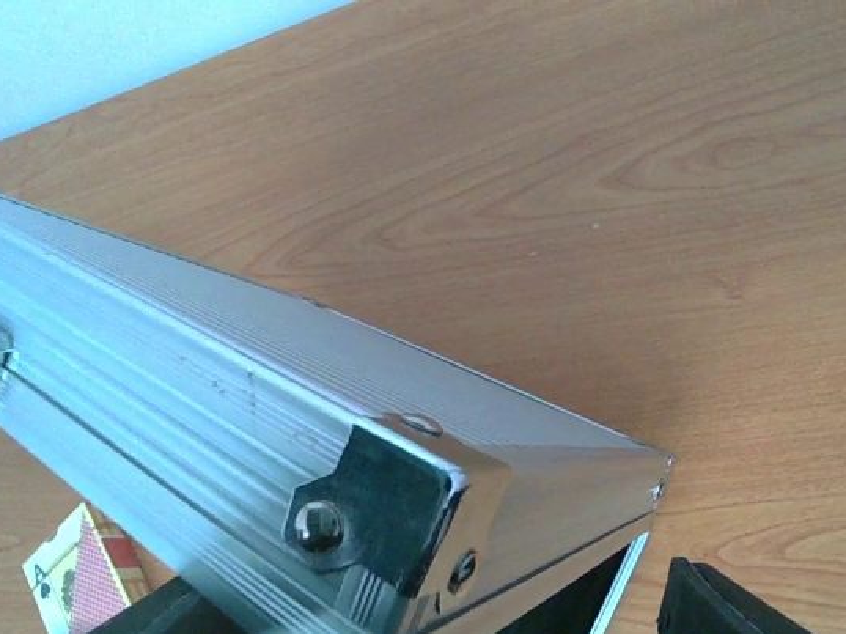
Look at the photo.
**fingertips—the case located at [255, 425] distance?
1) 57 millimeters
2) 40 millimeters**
2)

